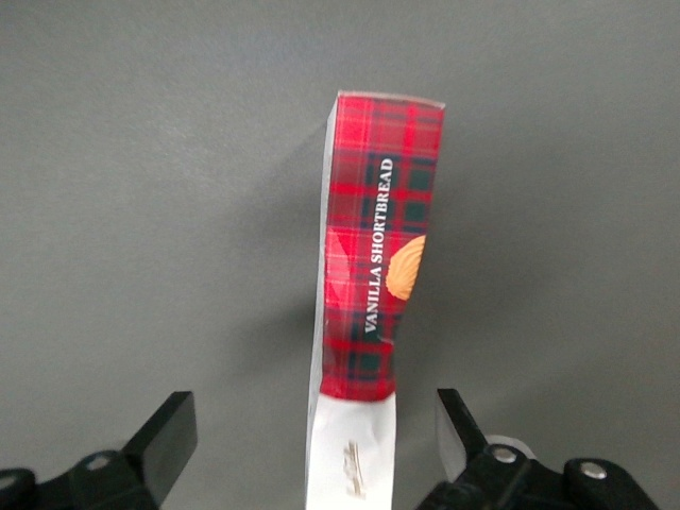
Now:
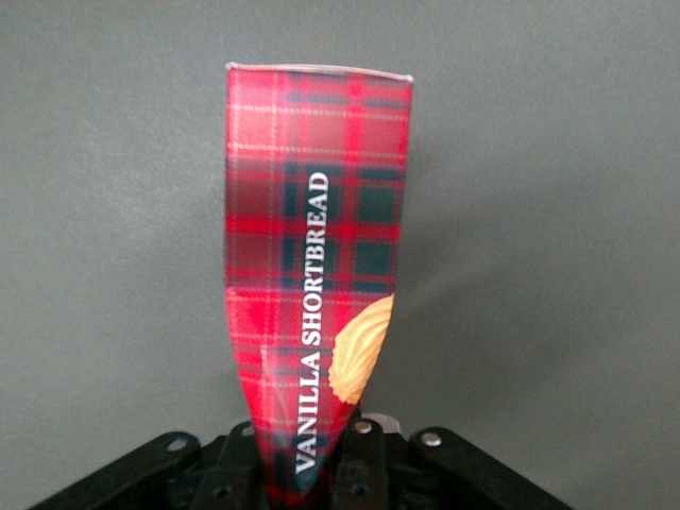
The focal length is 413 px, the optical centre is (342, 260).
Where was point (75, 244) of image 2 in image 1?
[158, 206]
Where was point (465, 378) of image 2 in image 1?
[458, 305]
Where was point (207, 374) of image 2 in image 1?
[261, 305]
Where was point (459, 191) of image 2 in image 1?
[454, 159]
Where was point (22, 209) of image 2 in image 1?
[117, 180]
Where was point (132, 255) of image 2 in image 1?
[202, 214]
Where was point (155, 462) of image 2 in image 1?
on the gripper
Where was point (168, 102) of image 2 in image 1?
[227, 92]
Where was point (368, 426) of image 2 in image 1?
on the gripper
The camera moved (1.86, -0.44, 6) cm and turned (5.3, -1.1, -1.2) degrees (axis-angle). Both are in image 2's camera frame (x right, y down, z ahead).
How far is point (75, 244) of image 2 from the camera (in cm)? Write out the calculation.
Match in image 1: (158, 206)
Lens distortion: small
Without the rotation = (158, 206) rotated by (-5.3, 1.1, 1.2) degrees = (170, 241)
Shift in x = 170 - 75 = 95 px
Pixels from centre = 170 - 342 = -172 px
Depth = (focal length × move right - pixels from centre × move ahead) / shift = (413 × 1.86 - (-172) × 6) / 95 = (768.18 - (-1032)) / 95 = 1800.18 / 95 = 18.9 cm
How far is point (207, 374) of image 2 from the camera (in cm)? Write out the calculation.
Match in image 1: (261, 305)
Lens distortion: small
Without the rotation = (261, 305) rotated by (-5.3, 1.1, 1.2) degrees = (267, 342)
Shift in x = 267 - 207 = 60 px
Pixels from centre = 267 - 342 = -75 px
Depth = (focal length × move right - pixels from centre × move ahead) / shift = (413 × 1.86 - (-75) × 6) / 60 = (768.18 - (-450)) / 60 = 1218.18 / 60 = 20.3 cm
